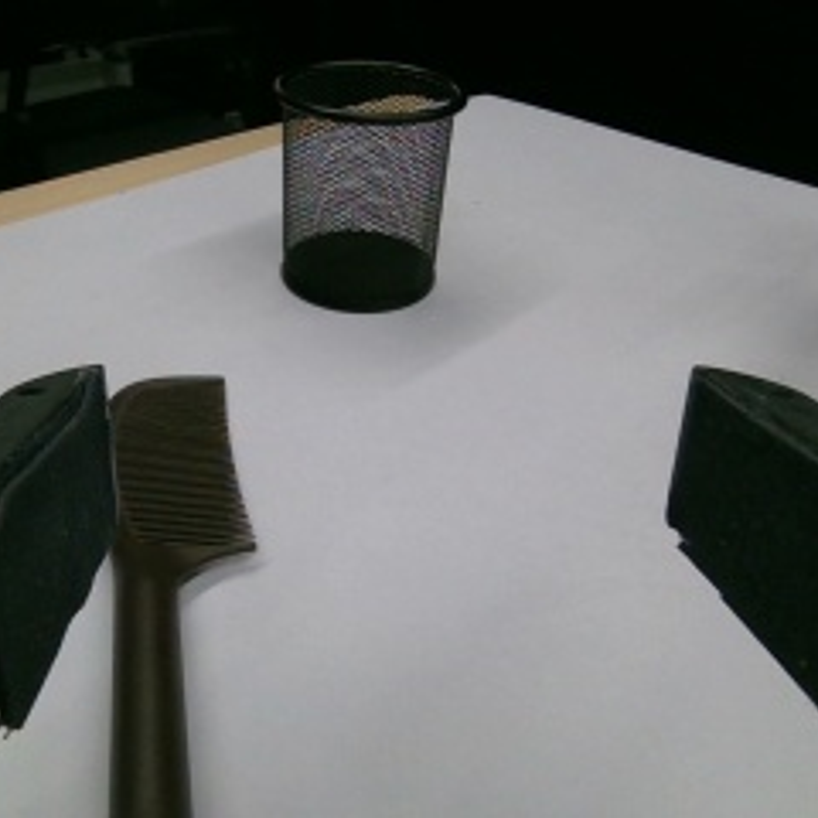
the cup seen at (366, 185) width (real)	3.0 inches.
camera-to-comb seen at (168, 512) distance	10.0 inches.
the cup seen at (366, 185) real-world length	5.0 inches.
